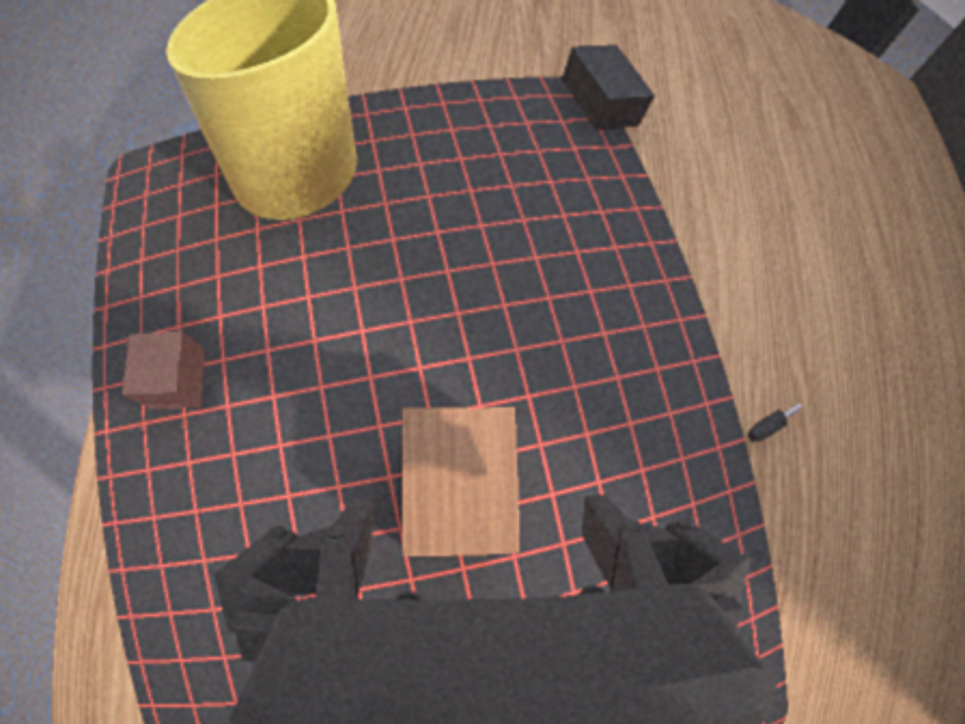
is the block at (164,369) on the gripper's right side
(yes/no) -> No.
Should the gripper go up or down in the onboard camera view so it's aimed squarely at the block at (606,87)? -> Up.
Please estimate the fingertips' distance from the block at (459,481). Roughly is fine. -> 3 cm in a straight line.
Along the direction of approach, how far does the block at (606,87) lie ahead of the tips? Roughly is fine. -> Approximately 15 cm.
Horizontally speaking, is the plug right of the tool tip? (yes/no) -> Yes.
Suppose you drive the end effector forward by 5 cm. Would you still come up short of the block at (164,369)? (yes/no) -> Yes.
